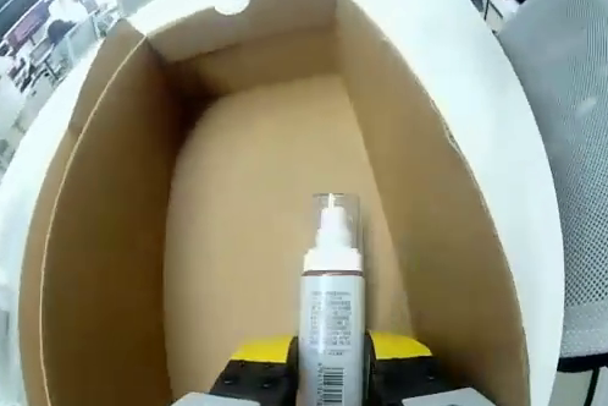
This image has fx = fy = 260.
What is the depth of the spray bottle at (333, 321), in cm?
11.0
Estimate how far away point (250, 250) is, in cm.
14.4
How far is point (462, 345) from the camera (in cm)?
7.2
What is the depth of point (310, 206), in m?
0.153
